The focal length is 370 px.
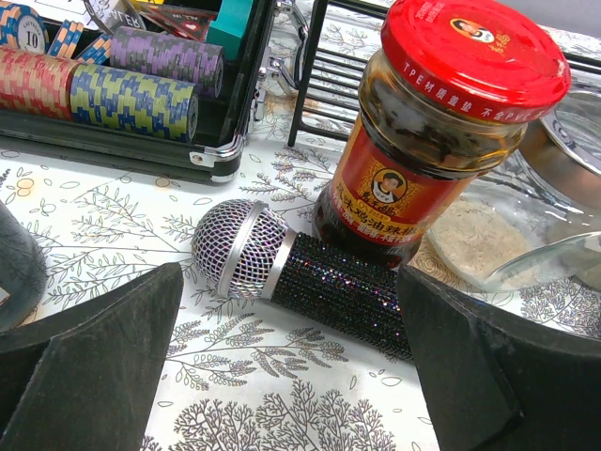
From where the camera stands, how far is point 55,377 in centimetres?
7.2

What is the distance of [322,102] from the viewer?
0.301m

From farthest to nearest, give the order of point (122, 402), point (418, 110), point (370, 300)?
point (370, 300), point (418, 110), point (122, 402)

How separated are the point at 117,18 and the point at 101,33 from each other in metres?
0.022

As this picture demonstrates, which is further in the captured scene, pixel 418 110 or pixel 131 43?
pixel 131 43

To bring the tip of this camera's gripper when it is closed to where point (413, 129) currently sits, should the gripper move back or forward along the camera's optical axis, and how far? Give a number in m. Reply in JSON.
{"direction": "back", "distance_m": 0.023}

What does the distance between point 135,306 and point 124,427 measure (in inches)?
1.30

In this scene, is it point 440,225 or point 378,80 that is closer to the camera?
point 378,80

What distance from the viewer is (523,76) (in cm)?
11.4

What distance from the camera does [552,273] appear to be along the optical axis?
202 millimetres

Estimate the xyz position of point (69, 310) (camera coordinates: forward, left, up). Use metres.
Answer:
(0.094, 0.058, -0.021)

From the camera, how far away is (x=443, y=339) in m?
0.104

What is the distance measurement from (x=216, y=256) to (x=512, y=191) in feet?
0.468

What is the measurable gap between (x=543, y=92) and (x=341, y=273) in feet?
0.345

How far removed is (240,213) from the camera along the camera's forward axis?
173 millimetres

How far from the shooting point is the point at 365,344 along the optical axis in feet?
0.653

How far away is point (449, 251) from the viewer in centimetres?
23.4

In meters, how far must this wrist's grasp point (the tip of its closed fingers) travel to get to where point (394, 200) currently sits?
0.055

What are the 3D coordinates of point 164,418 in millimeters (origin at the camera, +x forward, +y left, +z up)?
(165, 58, -86)

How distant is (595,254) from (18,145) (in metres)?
0.329

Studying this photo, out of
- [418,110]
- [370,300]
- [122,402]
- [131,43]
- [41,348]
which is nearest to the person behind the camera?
[41,348]

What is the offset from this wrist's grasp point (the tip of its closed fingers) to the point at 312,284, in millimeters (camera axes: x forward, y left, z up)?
(22, -10, -8)

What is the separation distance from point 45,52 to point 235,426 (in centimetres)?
27.8

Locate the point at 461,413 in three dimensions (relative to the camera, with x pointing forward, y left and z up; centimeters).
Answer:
(9.3, -4.3, -4.7)

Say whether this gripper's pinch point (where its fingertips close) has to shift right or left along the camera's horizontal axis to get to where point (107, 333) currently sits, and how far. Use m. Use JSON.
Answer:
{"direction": "left", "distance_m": 0.045}

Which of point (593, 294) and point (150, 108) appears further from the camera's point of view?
point (593, 294)

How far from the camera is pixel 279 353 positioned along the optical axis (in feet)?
0.621
